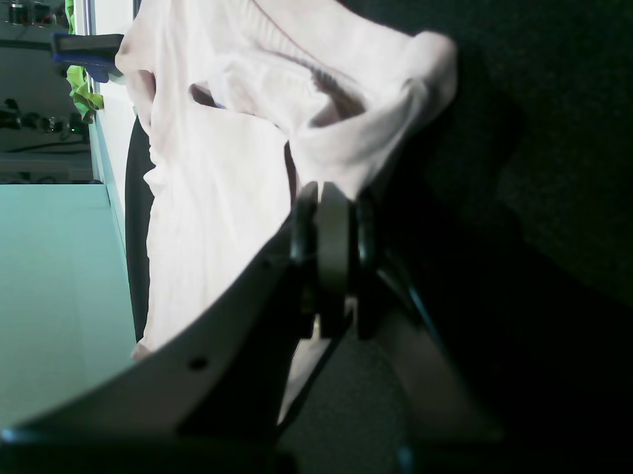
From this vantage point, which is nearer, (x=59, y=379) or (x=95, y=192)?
(x=59, y=379)

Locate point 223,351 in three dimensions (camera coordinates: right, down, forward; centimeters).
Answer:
(-1.5, 1.9, 6.2)

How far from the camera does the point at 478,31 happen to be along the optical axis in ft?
0.323

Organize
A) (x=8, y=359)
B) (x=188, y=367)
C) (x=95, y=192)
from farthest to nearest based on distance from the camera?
1. (x=95, y=192)
2. (x=8, y=359)
3. (x=188, y=367)

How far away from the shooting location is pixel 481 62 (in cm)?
9.9

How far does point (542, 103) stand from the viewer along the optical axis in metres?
0.086

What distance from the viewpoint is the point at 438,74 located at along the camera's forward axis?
10.0cm

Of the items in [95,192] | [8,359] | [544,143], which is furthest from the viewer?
[95,192]

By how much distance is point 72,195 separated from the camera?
0.982 meters

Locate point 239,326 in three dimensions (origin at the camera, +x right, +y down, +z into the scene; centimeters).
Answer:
(-1.4, 1.6, 6.7)

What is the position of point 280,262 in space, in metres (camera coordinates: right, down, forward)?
(-0.008, 0.006, 0.086)

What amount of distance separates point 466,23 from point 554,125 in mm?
41

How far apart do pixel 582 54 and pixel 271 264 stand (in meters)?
0.086

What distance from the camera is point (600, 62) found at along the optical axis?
75 millimetres

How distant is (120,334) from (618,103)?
896 mm

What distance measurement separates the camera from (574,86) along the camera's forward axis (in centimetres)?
8.0

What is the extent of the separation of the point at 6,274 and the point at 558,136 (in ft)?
3.297

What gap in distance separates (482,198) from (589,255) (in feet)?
0.098

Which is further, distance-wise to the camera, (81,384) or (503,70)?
(81,384)

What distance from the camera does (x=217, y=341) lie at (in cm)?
6.4

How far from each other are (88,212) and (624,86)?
110.0 cm

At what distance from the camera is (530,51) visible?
0.088m
